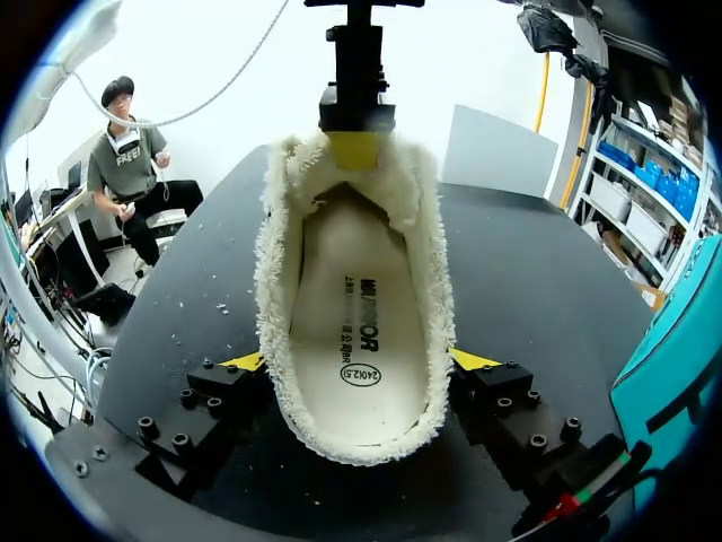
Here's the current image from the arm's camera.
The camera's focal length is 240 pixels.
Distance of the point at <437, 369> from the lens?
80 millimeters.
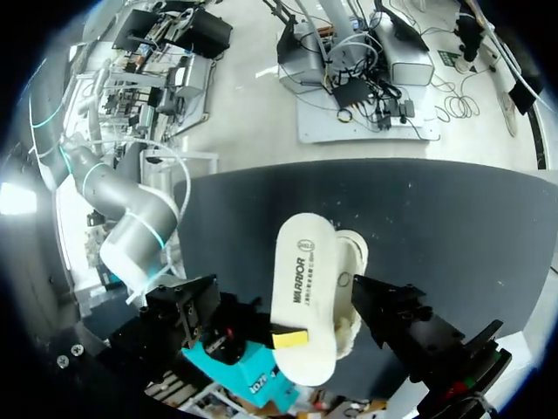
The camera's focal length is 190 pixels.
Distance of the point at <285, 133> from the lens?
1114 millimeters.
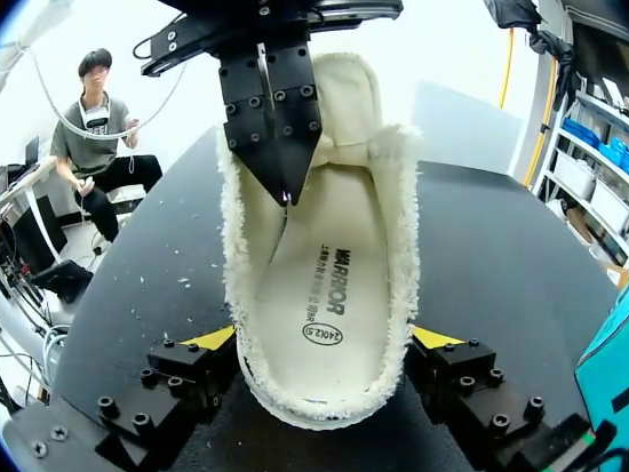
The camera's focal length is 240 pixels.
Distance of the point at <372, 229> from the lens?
143 millimeters.
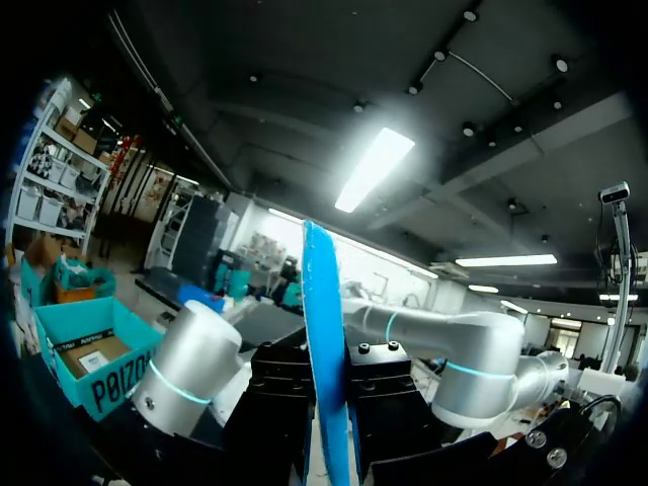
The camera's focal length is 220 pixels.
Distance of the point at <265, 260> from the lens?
4589 millimeters.
